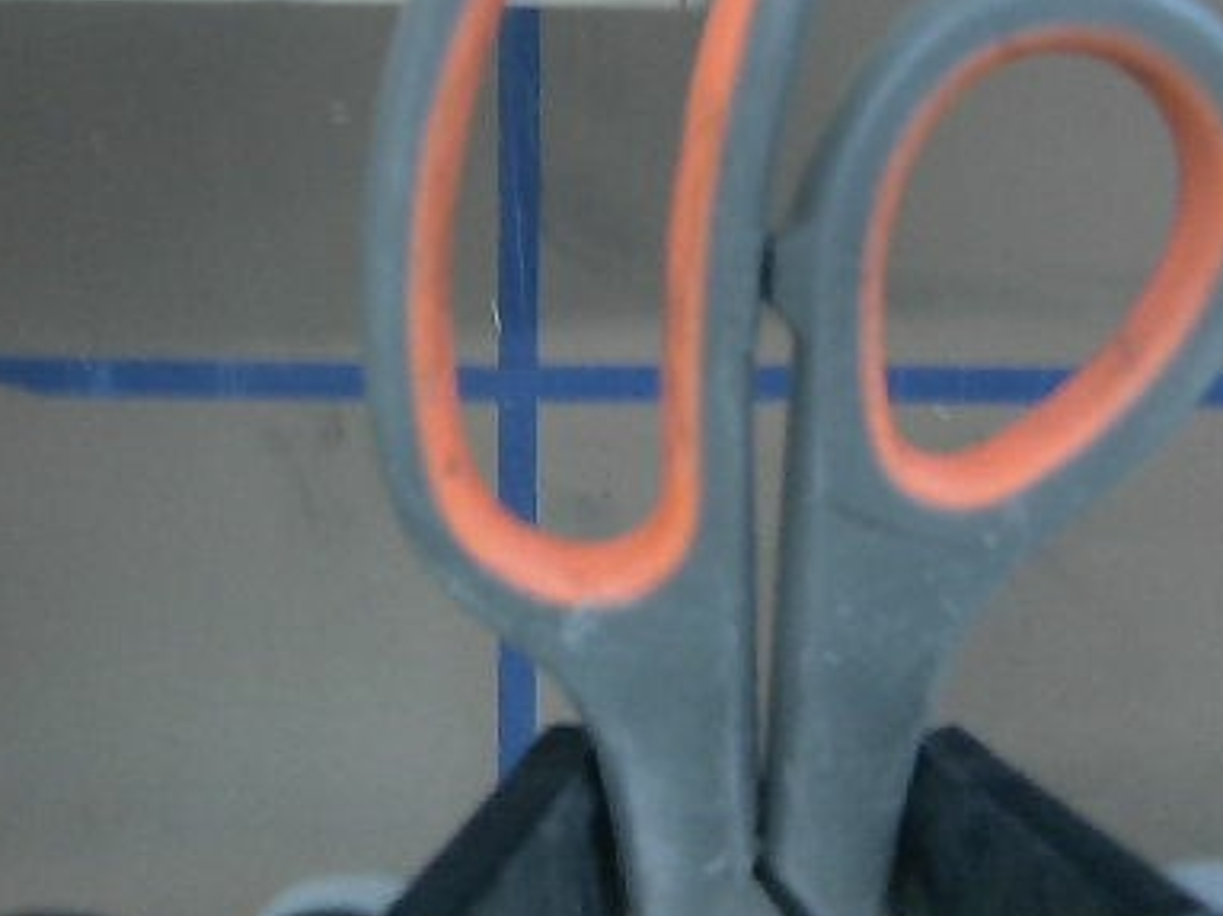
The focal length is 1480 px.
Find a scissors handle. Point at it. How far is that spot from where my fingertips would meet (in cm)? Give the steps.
Where the fingertips would meet: at (749, 782), depth ≈ 16.0 cm
Scissors handle: at (637, 617), depth ≈ 13.0 cm
Ahead = object depth - fingertip depth = 13.0 - 16.0 = -3.0 cm
Right of the fingertips ≈ -1.2 cm
Down from the fingertips ≈ -2.5 cm
Total distance = √(ahead² + right² + down²) = √((-3.0)² + (-1.2)² + (-2.5)²) = 4.1 cm
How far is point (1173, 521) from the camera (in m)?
0.389
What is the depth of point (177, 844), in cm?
39.2
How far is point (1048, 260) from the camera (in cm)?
37.6
